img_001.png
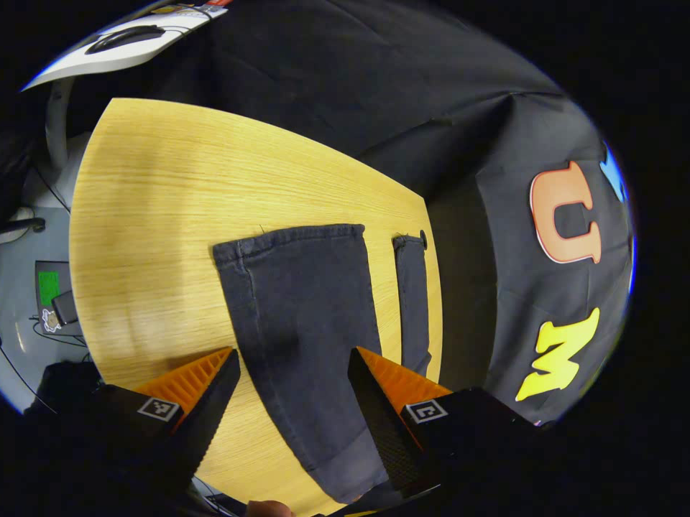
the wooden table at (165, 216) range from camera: 4.1 inches
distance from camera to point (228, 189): 5.7 inches
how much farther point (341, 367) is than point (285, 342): 1.9 inches
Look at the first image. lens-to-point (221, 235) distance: 5.4 inches
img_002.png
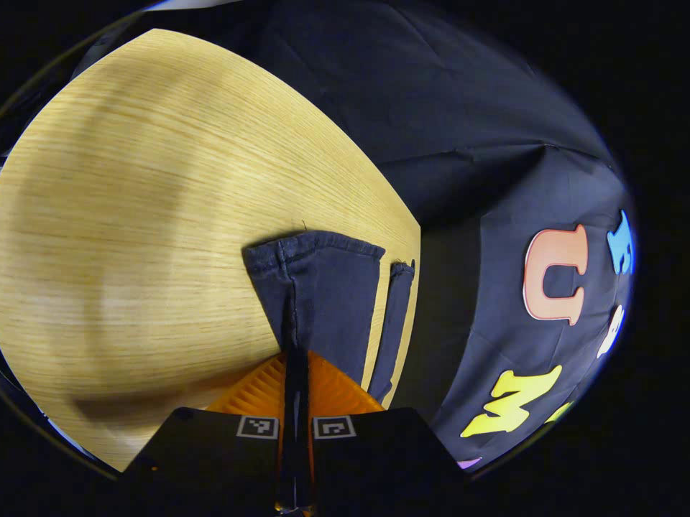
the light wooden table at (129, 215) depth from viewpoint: 2.2 inches
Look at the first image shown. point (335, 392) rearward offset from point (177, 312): 3.6 inches
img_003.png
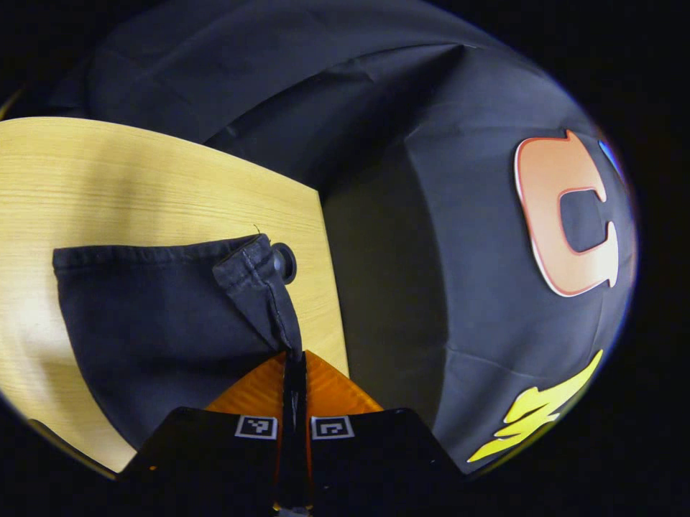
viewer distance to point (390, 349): 12.6 inches
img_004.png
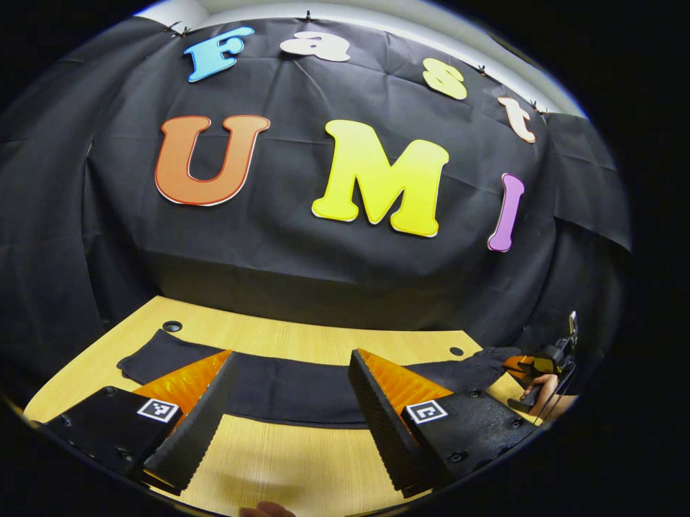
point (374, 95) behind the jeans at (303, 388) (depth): 4.5 inches
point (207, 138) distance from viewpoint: 16.9 inches
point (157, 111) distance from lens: 14.3 inches
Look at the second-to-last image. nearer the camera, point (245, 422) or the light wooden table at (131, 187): Point (245, 422)
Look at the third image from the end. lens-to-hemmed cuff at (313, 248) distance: 6.0 inches
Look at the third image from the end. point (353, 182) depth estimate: 8.8 inches
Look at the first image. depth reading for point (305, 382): 6.7 inches
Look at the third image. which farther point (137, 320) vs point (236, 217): Point (236, 217)
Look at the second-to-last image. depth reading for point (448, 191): 10.9 inches
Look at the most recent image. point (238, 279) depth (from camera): 21.0 inches
